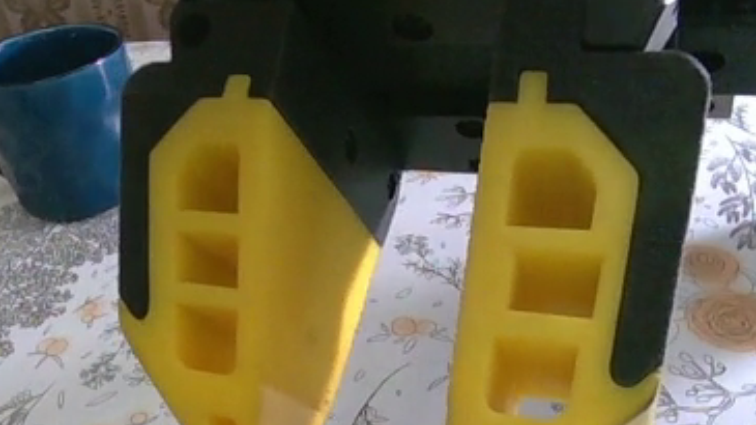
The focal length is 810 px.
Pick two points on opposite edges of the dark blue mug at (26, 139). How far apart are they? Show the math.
Actual size ≈ 10.5 cm
Edge pixels: (26, 34), (26, 210)
Size in pixels = 210 - 34 = 176 px
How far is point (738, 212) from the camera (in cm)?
39.8
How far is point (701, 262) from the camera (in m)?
0.371
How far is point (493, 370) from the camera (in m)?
0.105
